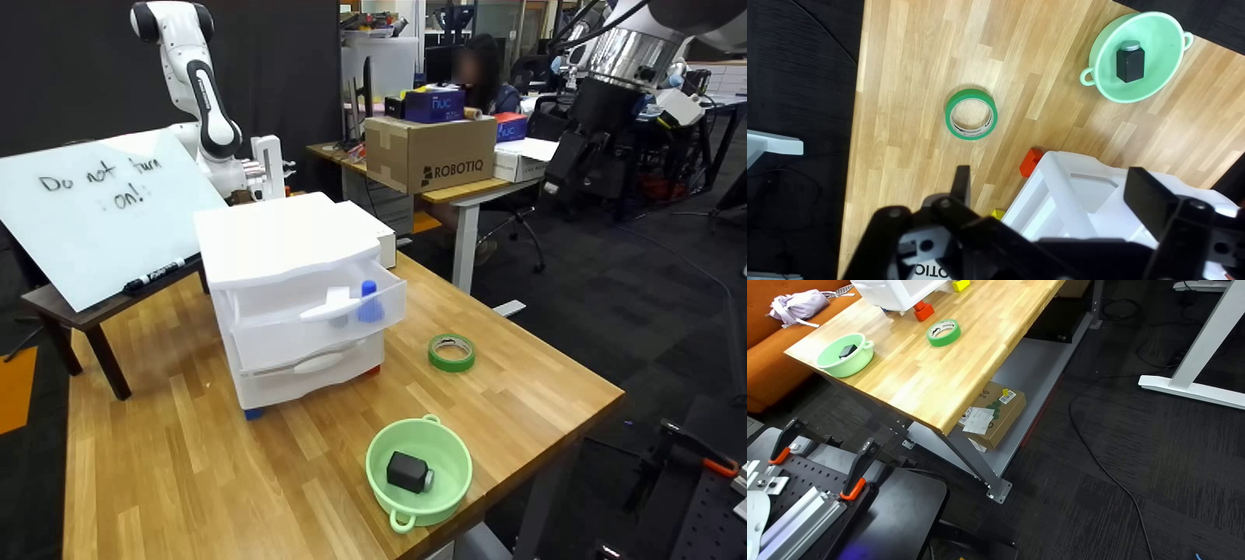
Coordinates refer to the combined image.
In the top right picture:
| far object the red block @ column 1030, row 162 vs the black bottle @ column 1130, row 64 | the red block |
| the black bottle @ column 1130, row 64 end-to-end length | 7 cm |
